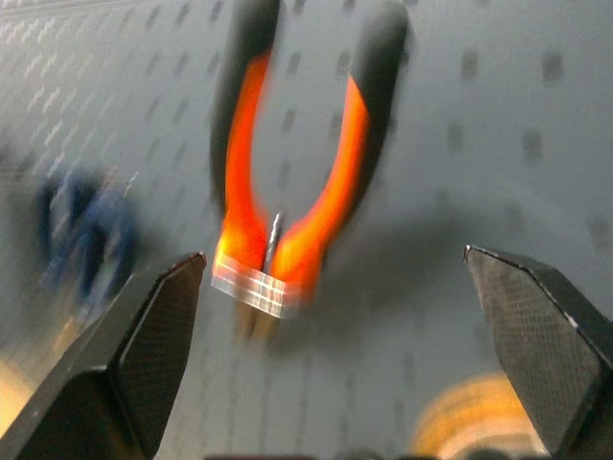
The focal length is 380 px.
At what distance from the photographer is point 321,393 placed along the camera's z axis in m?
0.19

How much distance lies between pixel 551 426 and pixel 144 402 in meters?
0.08

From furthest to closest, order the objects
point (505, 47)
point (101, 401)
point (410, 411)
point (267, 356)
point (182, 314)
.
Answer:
point (267, 356)
point (410, 411)
point (505, 47)
point (182, 314)
point (101, 401)

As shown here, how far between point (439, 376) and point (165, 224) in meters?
0.16

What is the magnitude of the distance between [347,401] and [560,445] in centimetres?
12.7

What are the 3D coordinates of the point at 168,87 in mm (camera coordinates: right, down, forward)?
(-74, -78, 206)

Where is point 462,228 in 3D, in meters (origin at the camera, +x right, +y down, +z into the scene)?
(0.060, -0.001, 0.142)

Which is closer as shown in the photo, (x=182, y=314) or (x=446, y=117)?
(x=182, y=314)

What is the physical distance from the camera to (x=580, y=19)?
0.12 meters

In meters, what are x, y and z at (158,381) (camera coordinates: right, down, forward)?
(-0.028, 0.030, 0.074)

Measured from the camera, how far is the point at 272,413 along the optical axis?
21.1 centimetres

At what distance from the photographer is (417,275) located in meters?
0.15

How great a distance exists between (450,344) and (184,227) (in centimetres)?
14.7

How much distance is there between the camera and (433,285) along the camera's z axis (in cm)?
14.9

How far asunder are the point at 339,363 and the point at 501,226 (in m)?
0.10

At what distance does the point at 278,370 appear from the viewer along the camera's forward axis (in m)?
0.20

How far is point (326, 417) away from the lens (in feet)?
0.63

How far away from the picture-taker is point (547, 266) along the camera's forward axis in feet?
0.26

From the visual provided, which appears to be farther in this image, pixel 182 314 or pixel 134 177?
pixel 134 177

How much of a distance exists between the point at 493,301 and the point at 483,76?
86 millimetres

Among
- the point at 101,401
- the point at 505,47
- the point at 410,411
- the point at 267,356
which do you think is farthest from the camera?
the point at 267,356

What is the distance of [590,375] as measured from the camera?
0.06 meters

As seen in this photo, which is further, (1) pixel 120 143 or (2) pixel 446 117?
(1) pixel 120 143
